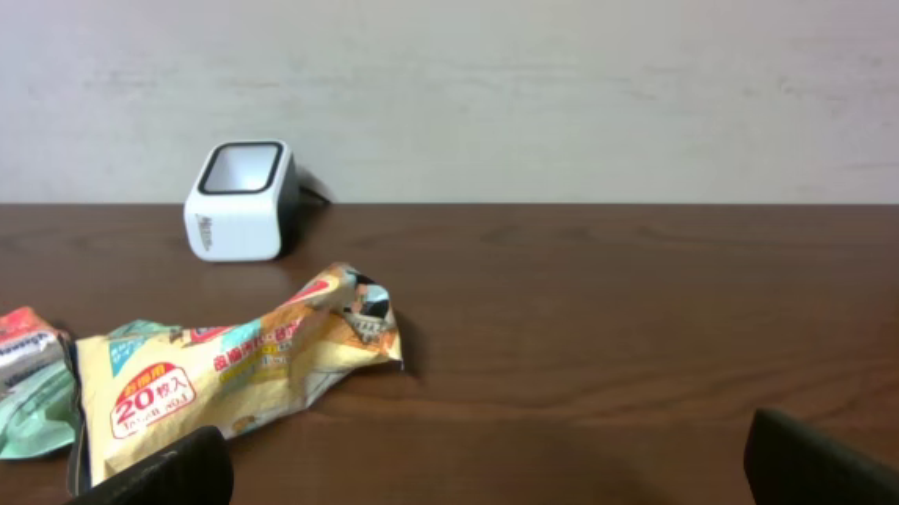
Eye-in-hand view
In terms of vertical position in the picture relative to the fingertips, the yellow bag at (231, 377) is further up.
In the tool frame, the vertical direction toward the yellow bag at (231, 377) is down.
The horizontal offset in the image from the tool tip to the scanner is 0.216 metres to the left.
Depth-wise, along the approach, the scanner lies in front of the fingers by 0.380 metres.
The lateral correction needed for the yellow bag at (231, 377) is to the left.
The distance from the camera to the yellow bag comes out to 0.278 metres.
